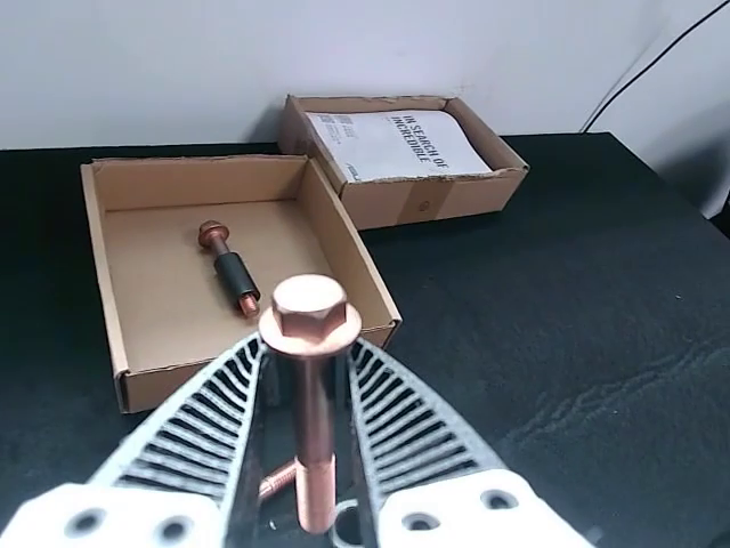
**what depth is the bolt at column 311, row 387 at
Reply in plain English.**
I'd estimate 11.8 centimetres.

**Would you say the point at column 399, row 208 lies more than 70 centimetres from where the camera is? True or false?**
false

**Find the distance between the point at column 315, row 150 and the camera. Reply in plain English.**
The camera is 42.1 centimetres from the point at column 315, row 150.

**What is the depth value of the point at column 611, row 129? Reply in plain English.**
Depth: 71.8 centimetres.

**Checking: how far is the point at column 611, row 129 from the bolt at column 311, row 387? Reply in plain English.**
roughly 73.4 centimetres

